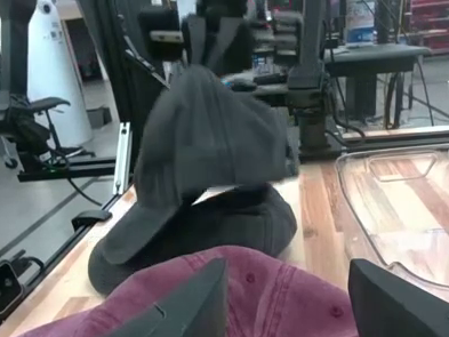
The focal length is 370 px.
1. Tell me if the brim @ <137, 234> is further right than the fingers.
no
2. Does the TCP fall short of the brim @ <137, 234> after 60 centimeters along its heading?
no
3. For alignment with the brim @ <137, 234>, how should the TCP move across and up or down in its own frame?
left: 13.4 centimeters / down: 10.9 centimeters
